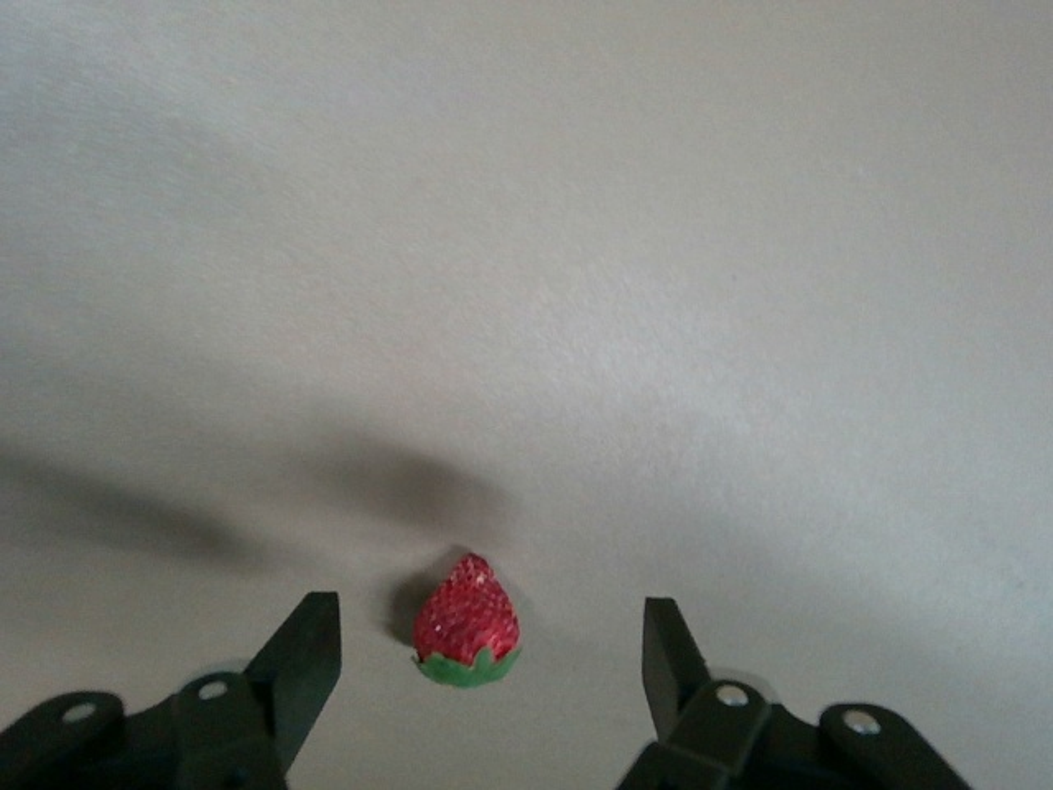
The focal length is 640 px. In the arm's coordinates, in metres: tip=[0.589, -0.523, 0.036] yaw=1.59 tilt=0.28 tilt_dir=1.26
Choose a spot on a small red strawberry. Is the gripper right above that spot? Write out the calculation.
Small red strawberry: at (466, 626)
Spot straight below the gripper: (476, 605)
Offset right in the picture ~ -0.004 m
Offset up in the picture ~ -0.005 m
Picture right, in the arm's axes = (cos(yaw), sin(yaw)) = (cos(1.59), sin(1.59)) = (-0.019, 1.000)
Picture up, in the arm's axes = (-sin(yaw), cos(yaw)) = (-1.000, -0.019)
Move = offset right * picture right + offset up * picture up = -0.004 * (-0.019, 1.000) + (-0.005) * (-1.000, -0.019) = (0.005, -0.004) m
New position = tip + move = (0.589, -0.523) + (0.005, -0.004) = (0.594, -0.527) m
Distance to move = sqrt(0.005**2 + (-0.004)**2) = 0.006 m
Lined up (within 0.02 m)? 0.006 < 0.02, so yes
